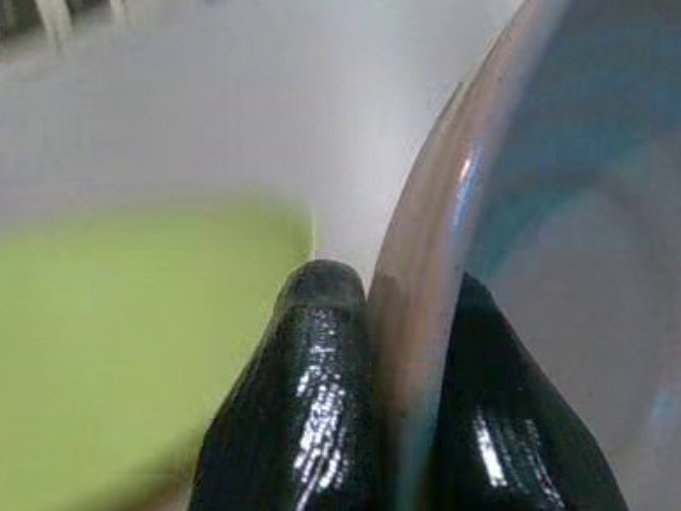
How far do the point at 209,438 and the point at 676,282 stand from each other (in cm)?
11.2

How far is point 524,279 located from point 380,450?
0.222ft

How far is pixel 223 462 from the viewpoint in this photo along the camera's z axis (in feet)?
0.20

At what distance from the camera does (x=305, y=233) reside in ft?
1.02

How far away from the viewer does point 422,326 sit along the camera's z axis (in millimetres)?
66

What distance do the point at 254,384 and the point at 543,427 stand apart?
0.03 metres

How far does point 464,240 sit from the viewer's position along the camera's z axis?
0.215 ft

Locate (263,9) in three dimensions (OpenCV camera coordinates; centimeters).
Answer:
(-9.5, -30.1, 85.7)

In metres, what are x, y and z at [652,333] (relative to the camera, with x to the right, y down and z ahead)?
(0.062, 0.016, 0.145)

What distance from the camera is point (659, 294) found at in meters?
0.14

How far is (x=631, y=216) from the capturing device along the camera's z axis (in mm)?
137

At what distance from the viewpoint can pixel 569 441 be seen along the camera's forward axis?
0.206 feet

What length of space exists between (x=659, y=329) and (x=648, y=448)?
24 millimetres

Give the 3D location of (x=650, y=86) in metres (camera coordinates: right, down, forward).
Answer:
(0.054, -0.030, 0.125)

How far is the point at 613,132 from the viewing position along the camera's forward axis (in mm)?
127

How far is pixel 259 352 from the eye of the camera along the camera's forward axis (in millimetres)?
73
